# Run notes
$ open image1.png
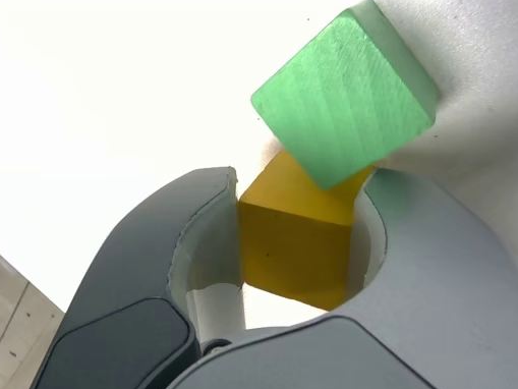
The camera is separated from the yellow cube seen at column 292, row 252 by 120 mm.
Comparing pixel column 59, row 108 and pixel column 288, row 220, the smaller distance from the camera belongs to pixel column 288, row 220.
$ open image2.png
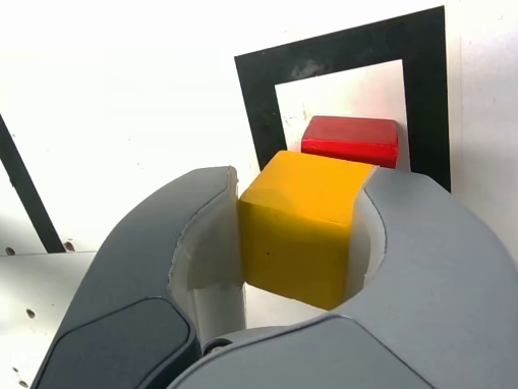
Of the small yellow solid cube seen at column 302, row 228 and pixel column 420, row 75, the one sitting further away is pixel column 420, row 75.
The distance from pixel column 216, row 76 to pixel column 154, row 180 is 79 mm.
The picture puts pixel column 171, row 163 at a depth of 242 mm.
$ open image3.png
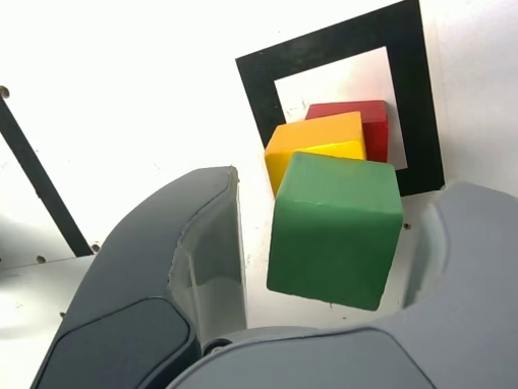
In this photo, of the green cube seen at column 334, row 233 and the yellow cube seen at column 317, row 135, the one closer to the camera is the green cube.
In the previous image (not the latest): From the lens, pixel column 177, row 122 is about 230 mm away.
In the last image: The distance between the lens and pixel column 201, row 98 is 244 mm.
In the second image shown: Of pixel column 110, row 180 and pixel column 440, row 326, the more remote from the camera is pixel column 110, row 180.
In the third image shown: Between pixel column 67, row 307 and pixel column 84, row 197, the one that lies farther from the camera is pixel column 67, row 307.
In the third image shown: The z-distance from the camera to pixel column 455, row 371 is 55 mm.
